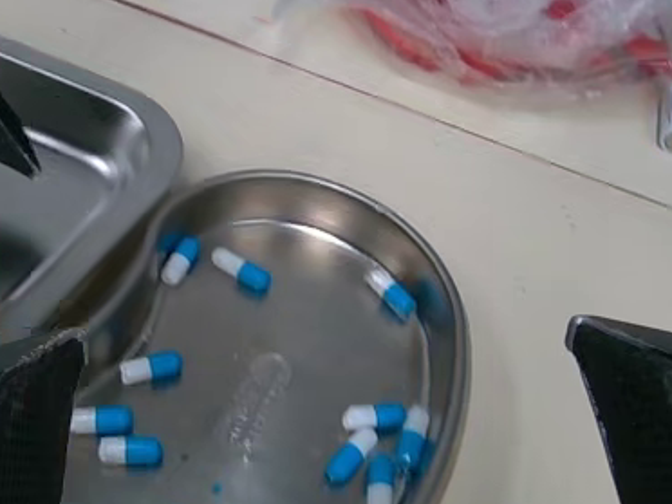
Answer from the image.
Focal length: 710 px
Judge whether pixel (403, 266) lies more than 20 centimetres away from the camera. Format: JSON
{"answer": true}
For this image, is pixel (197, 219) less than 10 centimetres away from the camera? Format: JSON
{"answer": false}
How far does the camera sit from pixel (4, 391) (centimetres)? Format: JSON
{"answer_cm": 6.8}
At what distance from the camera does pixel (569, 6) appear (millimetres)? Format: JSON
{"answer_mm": 332}
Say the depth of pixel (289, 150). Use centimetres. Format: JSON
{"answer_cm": 31.0}
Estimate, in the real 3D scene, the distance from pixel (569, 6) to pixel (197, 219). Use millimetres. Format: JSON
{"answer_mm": 198}
